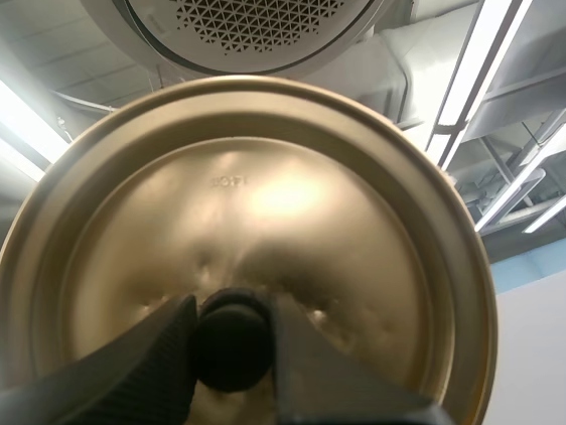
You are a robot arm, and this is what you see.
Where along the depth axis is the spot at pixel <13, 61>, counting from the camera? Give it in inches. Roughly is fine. 67 in or so.
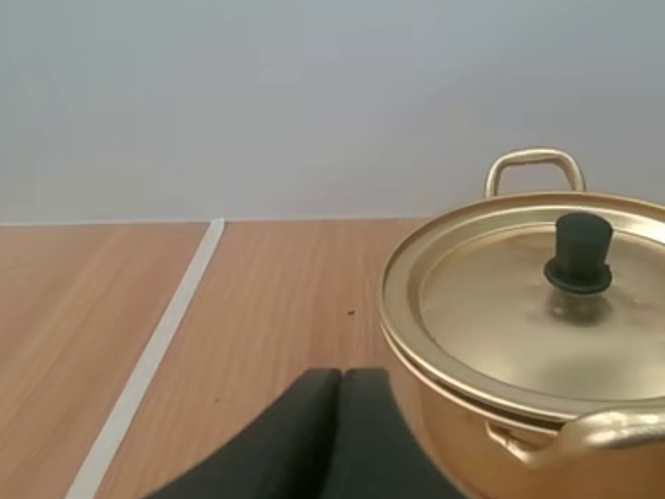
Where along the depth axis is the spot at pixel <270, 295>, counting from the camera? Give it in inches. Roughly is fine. 17 in or so.
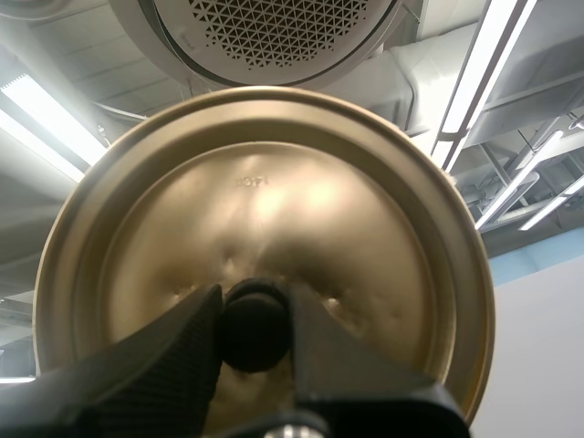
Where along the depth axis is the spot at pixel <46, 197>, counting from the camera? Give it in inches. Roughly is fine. 82 in or so.
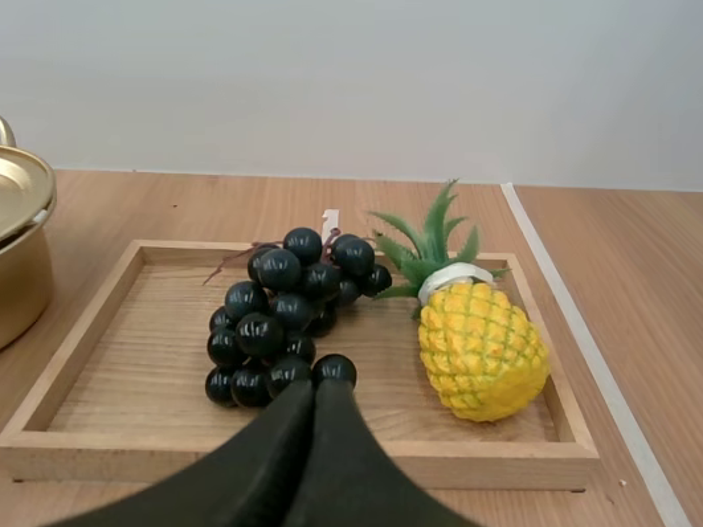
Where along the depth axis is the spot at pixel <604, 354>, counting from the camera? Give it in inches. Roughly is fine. 12 in or so.
